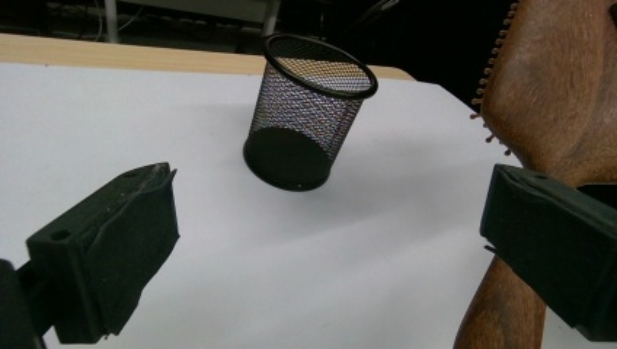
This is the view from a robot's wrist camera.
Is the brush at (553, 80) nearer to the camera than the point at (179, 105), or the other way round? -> brush at (553, 80)
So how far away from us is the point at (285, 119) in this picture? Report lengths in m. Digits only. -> 0.230
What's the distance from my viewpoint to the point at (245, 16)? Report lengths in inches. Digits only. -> 65.1
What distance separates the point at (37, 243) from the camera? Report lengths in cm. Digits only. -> 5.3
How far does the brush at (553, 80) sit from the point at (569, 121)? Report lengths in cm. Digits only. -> 2.2
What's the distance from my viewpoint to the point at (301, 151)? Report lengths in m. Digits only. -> 0.246
